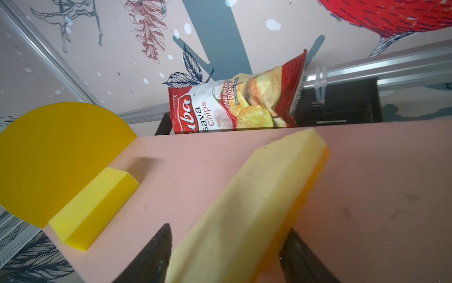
Pushing the yellow sponge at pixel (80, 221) from its right side in the image, would it travel toward the middle or the edge of the photo?
A. the middle B. the edge
-> B. the edge
With the gripper at the image centre, which of its sides is less likely to bump the yellow sponge, right or left?
A. right B. left
-> A. right
